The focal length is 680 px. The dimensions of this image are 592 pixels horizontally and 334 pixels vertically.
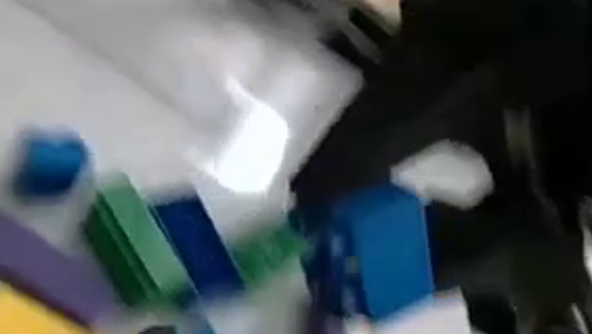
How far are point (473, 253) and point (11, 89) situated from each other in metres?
0.286

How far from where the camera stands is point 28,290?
0.309 meters

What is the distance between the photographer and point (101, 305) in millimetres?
320

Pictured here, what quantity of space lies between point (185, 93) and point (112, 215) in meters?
0.145

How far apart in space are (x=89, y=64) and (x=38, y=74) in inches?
1.40

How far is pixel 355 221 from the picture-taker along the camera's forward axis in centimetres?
17.3

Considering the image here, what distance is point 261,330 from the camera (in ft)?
1.244

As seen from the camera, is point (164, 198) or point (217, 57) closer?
point (164, 198)

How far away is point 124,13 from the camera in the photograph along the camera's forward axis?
1.541 feet

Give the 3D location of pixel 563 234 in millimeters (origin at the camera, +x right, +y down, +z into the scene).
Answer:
(84, 22, 215)

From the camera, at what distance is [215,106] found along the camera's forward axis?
0.466 meters

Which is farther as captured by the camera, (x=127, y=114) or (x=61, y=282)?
(x=127, y=114)

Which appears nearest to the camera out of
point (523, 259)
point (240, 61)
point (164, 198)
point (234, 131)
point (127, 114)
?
point (523, 259)

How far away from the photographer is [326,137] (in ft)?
0.596

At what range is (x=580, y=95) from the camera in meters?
0.198

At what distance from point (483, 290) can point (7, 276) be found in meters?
0.217

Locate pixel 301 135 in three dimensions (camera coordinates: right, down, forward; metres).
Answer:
(0.003, -0.022, 0.500)

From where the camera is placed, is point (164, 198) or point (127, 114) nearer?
point (164, 198)

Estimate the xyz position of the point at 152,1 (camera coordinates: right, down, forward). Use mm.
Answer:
(-102, -115, 493)

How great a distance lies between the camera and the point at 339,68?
57.5 cm

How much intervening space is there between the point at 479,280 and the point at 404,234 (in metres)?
0.035

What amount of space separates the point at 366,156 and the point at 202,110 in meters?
0.302

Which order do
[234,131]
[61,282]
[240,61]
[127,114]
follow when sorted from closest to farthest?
[61,282] < [127,114] < [234,131] < [240,61]
